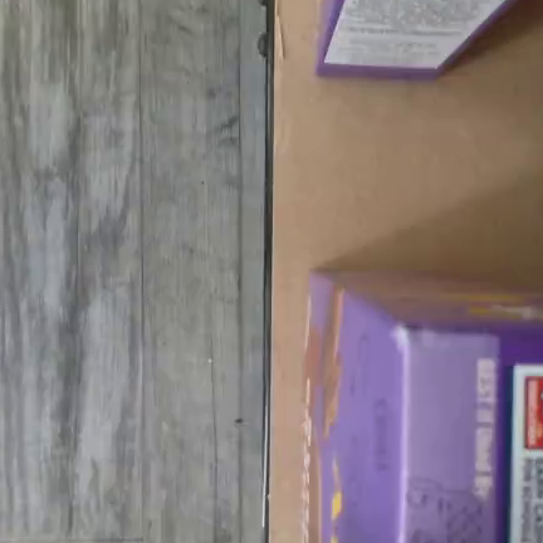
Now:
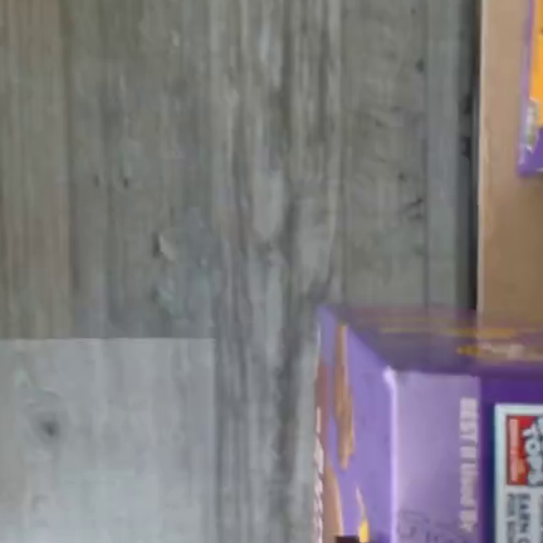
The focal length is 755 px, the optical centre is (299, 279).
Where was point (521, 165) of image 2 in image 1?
[316, 60]
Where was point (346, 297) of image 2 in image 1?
[144, 236]
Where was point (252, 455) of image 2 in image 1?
[28, 426]
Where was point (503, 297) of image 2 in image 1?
[299, 224]
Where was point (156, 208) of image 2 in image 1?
out of view
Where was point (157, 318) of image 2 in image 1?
out of view
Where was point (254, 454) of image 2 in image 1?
[31, 425]
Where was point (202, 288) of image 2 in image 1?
out of view
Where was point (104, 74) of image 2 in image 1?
out of view
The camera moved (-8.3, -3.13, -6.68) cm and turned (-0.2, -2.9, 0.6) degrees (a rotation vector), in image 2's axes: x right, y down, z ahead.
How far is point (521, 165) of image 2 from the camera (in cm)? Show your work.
Same point in image 1: (316, 60)
Lens distortion: small
Without the rotation = (316, 60) rotated by (0.2, 2.9, -0.6) degrees = (352, 56)
Disparity in x = 352 - 521 = -169 px
Pixels from centre = 352 - 299 = 53 px
Depth = (focal length * move right - pixels from centre * move ahead) / disparity = (755 * (-8.3) - 53 * (-6.68)) / (-169) = (-6266.5 - (-354.04)) / (-169) = -5912.46 / (-169) = 35.0 cm
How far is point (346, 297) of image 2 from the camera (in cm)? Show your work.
Same point in image 1: (144, 236)
Lens distortion: small
Without the rotation = (144, 236) rotated by (0.2, 2.9, -0.6) degrees = (183, 235)
Disparity in x = 183 - 346 = -163 px
Pixels from centre = 183 - 299 = -116 px
Depth = (focal length * move right - pixels from centre * move ahead) / disparity = (755 * (-8.3) - (-116) * (-6.68)) / (-163) = (-6266.5 - 774.88) / (-163) = -7041.38 / (-163) = 43.2 cm
